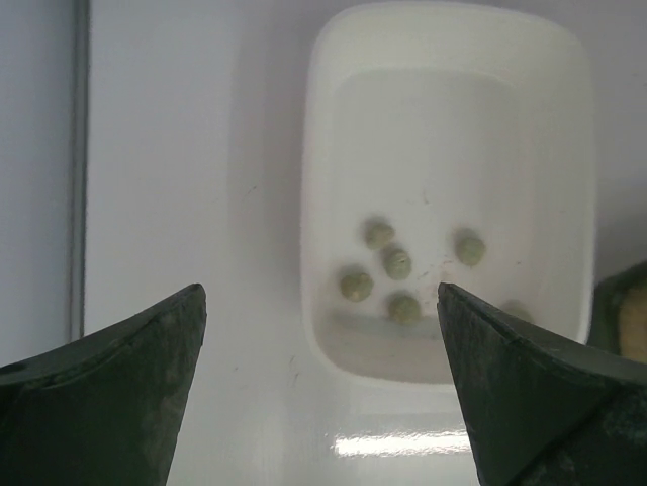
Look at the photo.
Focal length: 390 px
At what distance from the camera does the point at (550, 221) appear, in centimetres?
roughly 44.0cm
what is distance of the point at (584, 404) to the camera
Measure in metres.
roughly 0.065m
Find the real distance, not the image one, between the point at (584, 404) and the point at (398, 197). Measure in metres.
roughly 0.385m
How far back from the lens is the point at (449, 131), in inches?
roughly 17.6in
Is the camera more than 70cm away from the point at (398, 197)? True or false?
false
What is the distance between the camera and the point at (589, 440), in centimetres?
roughly 6.5cm
